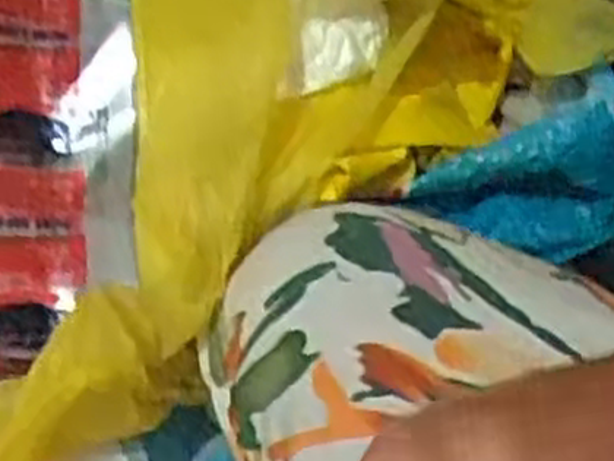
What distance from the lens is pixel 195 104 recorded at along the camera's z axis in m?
0.492

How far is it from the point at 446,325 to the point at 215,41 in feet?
0.518

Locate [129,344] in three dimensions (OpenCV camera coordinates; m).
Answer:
(-0.060, 0.039, 0.398)

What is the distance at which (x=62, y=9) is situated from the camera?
0.518 metres

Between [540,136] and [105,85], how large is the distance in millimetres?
197

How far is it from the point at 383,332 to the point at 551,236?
177 millimetres

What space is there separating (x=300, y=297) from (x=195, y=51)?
0.122 meters

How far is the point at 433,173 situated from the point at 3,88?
0.190 m

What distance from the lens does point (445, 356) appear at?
40.3 centimetres

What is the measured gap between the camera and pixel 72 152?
50.7 cm

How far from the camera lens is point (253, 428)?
0.448 metres

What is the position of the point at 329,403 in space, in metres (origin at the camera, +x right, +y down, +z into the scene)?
(0.008, 0.063, 0.412)

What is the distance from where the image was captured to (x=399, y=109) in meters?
0.520

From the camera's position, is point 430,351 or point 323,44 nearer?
point 430,351

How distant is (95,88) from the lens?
0.509 meters

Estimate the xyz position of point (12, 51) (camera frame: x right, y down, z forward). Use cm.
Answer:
(-12.5, -7.7, 51.4)

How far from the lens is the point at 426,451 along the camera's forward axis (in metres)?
0.319

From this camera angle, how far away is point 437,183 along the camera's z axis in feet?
1.724

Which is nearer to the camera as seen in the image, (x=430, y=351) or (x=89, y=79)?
(x=430, y=351)

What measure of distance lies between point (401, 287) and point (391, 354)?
0.087 ft
